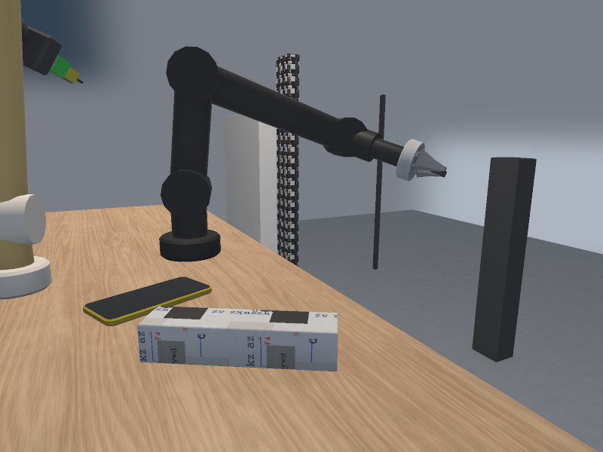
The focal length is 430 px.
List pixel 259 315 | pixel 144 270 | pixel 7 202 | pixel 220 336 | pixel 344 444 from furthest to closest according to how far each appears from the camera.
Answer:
pixel 144 270 > pixel 7 202 > pixel 259 315 > pixel 220 336 > pixel 344 444

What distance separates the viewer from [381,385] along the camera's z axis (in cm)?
36.8

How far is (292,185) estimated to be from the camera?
7.187 feet

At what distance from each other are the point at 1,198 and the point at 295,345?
0.429 meters

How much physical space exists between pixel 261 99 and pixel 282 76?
147.4 centimetres

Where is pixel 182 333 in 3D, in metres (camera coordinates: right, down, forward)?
(-0.108, 0.098, 0.392)

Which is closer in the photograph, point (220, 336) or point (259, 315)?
point (220, 336)

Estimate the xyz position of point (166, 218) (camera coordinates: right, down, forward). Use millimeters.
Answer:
(-337, -20, 1074)

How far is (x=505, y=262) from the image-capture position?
6.884 ft

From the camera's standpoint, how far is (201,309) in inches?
16.82

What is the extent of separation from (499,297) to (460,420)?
203.1cm

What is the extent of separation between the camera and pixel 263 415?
328 mm

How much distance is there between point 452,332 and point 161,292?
2312 mm

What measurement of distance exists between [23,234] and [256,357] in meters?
0.365

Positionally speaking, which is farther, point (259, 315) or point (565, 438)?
point (259, 315)

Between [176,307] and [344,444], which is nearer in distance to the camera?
[344,444]

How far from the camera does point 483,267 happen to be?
221.8 cm

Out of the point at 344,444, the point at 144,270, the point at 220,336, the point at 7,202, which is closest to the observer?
the point at 344,444

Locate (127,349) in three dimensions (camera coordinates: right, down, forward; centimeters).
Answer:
(-17.3, 12.2, 42.7)

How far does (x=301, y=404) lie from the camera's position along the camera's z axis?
13.42 inches

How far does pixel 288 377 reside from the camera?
0.380m

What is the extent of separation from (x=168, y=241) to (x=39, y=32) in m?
0.376

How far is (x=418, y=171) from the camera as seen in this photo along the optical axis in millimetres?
839
